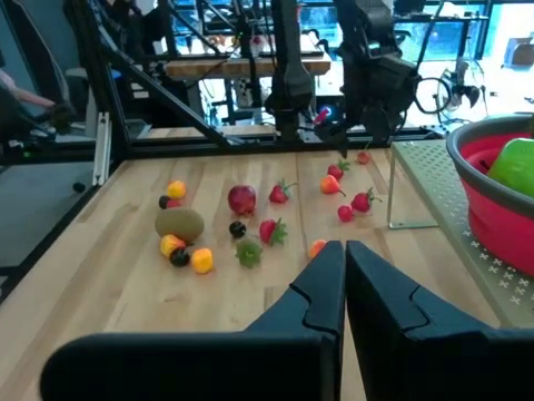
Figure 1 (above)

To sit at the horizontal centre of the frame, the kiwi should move right.
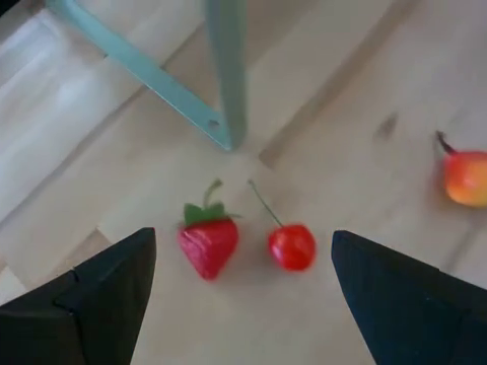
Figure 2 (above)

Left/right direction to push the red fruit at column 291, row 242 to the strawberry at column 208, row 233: left.
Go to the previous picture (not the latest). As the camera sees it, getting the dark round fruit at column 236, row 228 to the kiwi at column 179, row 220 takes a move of 7.7 cm to the left, 1.2 cm up and 1.8 cm back.
